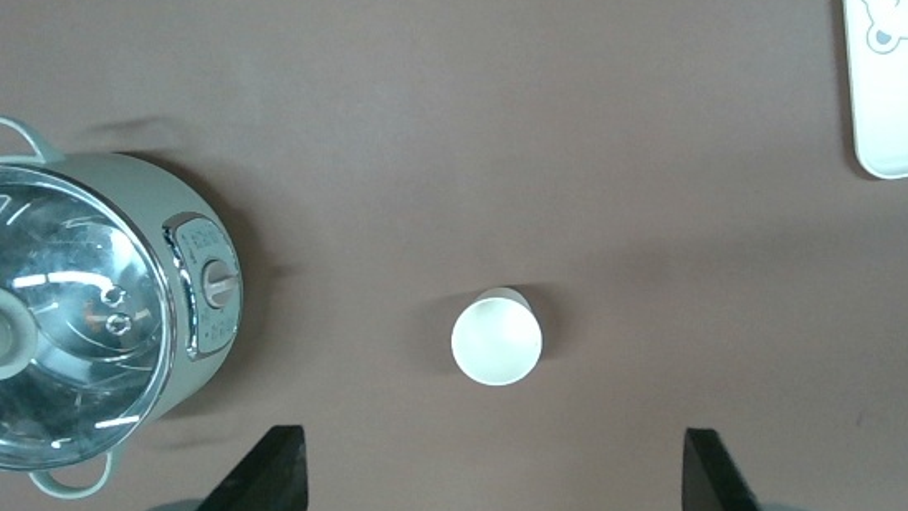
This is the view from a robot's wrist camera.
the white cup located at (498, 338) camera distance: 21.4 inches.
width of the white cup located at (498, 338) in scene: 3.1 inches.
